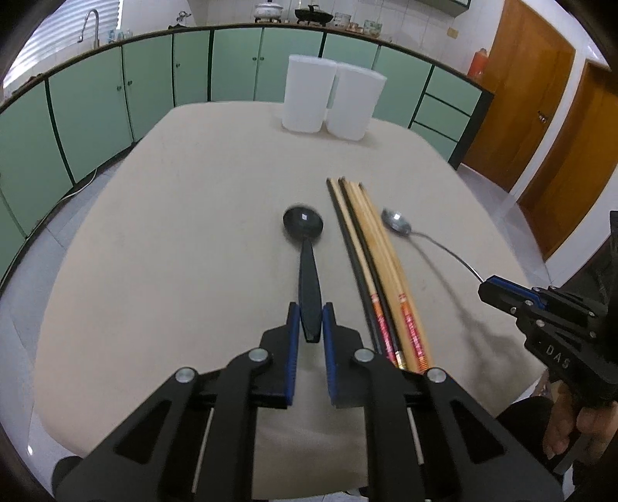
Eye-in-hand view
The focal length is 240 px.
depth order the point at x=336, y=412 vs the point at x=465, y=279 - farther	the point at x=465, y=279
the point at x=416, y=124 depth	1369 mm
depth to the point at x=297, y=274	184 mm
